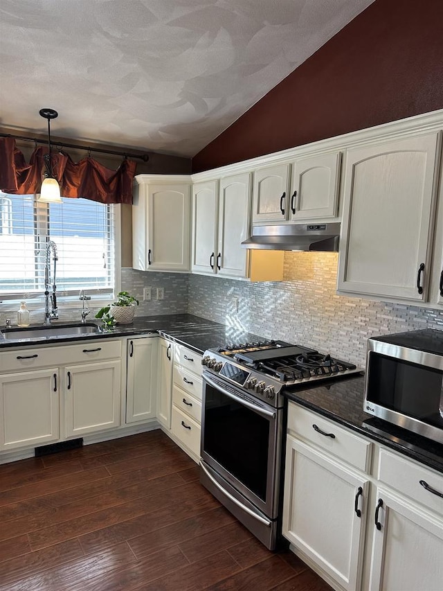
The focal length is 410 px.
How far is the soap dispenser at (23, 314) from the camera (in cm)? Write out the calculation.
Endpoints: (23, 301), (23, 327)
Physical size ≈ 20.9 cm
Size in the image = 327 - 301 = 26 px
Depth = focal length * physical size / size in the image = 410 * 20.9 / 26 = 329.6 cm
